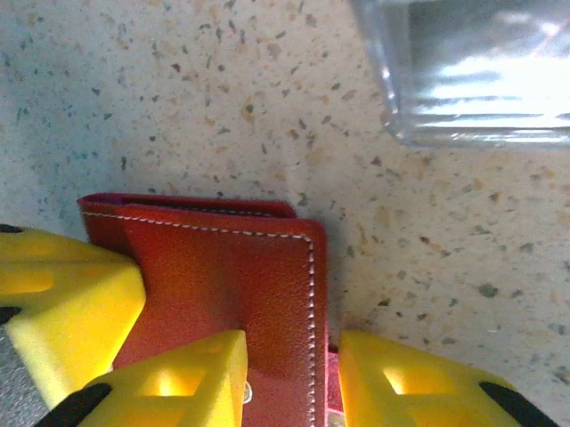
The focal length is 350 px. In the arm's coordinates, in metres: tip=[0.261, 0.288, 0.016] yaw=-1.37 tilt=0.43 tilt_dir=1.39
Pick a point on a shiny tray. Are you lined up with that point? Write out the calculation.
Shiny tray: pixel (472, 80)
Going straight down, the gripper lands at: (291, 346)
Offset right in the picture ≈ 0.036 m
Offset up in the picture ≈ 0.065 m
Picture right, in the arm's axes = (cos(yaw), sin(yaw)) = (cos(-1.37), sin(-1.37)) = (0.199, -0.980)
Picture up, in the arm's axes = (-sin(yaw), cos(yaw)) = (0.980, 0.199)
Move = offset right × picture right + offset up × picture up = 0.036 × (0.199, -0.980) + 0.065 × (0.980, 0.199) = (0.071, -0.022) m
Target = tip + move = (0.261, 0.288) + (0.071, -0.022) = (0.332, 0.266) m
Length of the move = √(0.071² + (-0.022)²) = 0.074 m
Lined up (within 0.02 m)? 0.074 ≥ 0.02, so no
